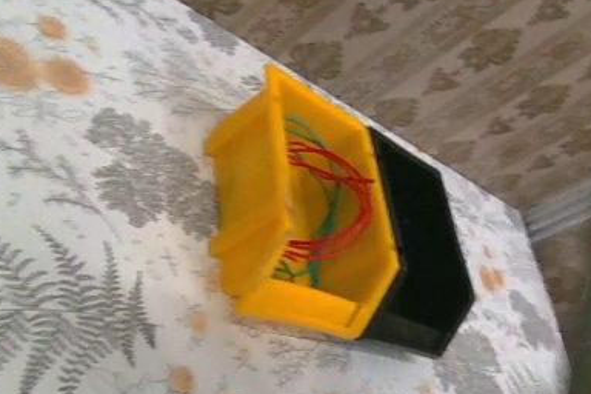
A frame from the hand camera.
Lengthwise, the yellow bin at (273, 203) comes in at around 187 mm.
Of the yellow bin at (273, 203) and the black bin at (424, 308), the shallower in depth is the yellow bin.
